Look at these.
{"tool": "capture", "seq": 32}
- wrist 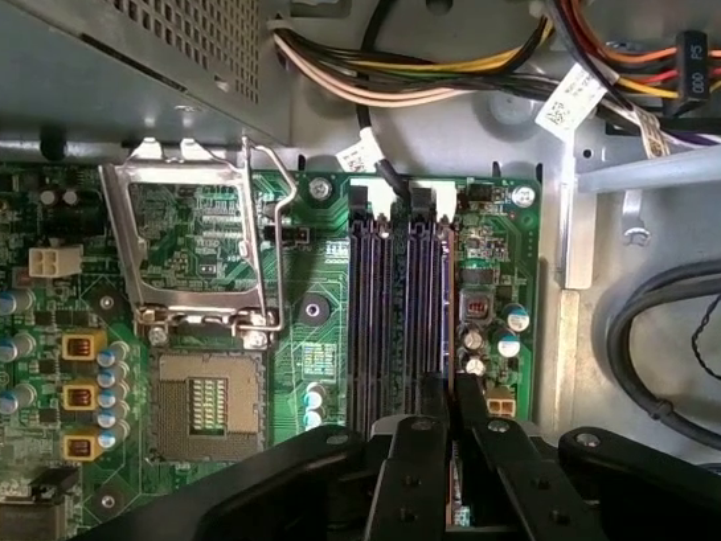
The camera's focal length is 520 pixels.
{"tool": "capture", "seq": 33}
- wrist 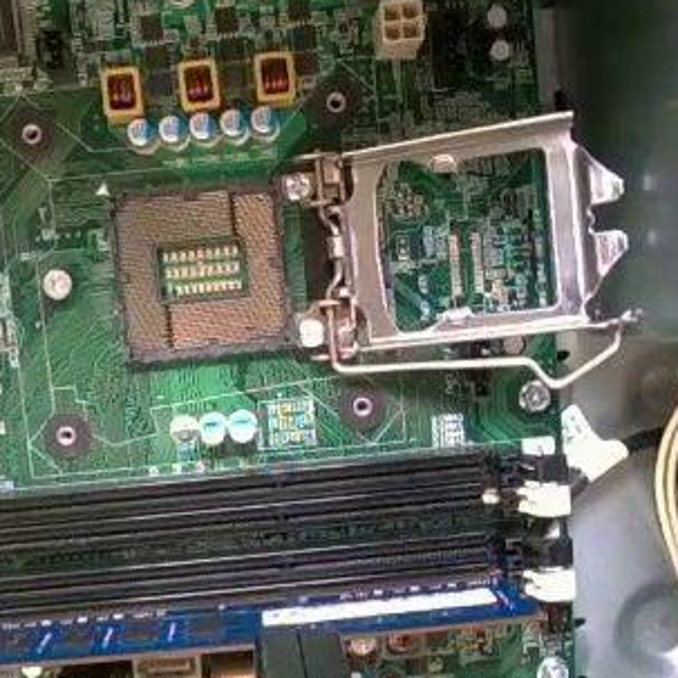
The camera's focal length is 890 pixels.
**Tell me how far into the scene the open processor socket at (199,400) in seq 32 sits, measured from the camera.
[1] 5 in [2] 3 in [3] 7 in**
[3] 7 in

